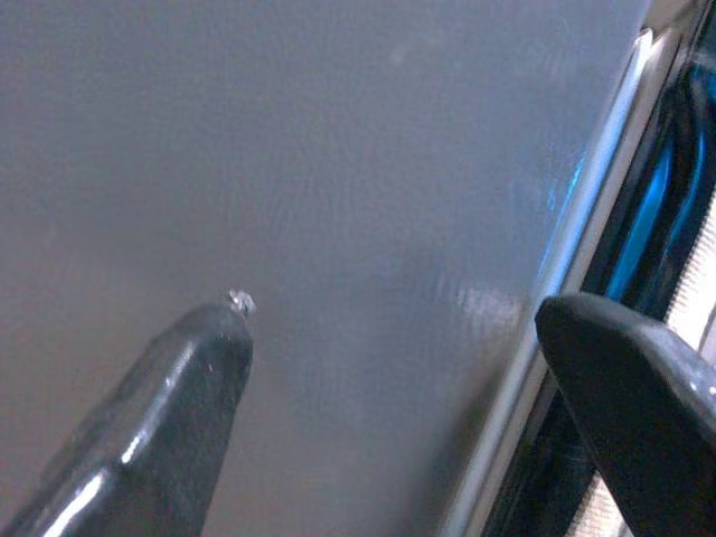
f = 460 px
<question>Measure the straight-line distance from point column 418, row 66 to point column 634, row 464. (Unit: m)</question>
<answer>0.103 m</answer>
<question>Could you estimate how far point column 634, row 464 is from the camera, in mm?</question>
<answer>69 mm</answer>
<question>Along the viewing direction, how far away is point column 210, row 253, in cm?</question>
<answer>13.2 cm</answer>
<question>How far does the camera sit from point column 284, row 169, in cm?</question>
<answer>12.9 cm</answer>
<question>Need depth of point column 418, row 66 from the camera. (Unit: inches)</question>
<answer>4.8 in</answer>
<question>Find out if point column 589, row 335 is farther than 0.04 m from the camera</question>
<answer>Yep</answer>
